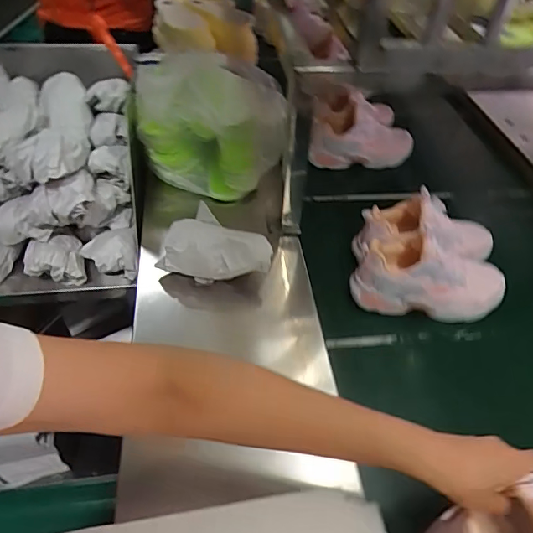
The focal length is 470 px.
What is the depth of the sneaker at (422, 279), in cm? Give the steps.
Edge pixels: (351, 274), (505, 293)
Real span parallel to the image plane ≈ 21.8 cm
Span in pixels = √((505 - 351)² + (293 - 274)²) = 155 px
Distance from the camera = focal length · real span / span in pixels = 470 · 21.8 / 155 = 66.1 cm
